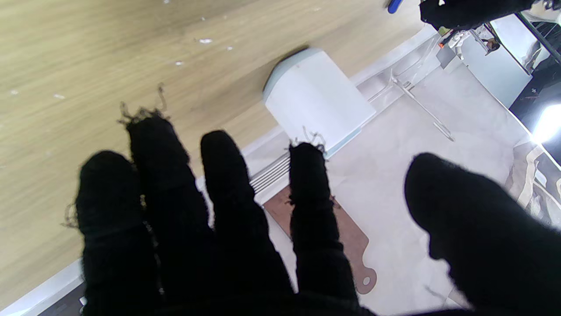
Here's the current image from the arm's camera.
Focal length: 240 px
The spot at pixel (445, 70) has a depth from the camera of 35.9 inches.
The z-distance from the camera to the spot at pixel (363, 131) is 28.6 inches.
The distance of the spot at pixel (147, 72) from the spot at pixel (410, 72) is about 37.1 inches.
The camera's distance to the spot at pixel (272, 105) comes out to 12.0 inches.
The z-distance from the camera to the spot at pixel (147, 72) is 6.2 inches.
Of the spot at pixel (410, 72) and the spot at pixel (369, 160), the lower depth value goes to the spot at pixel (369, 160).
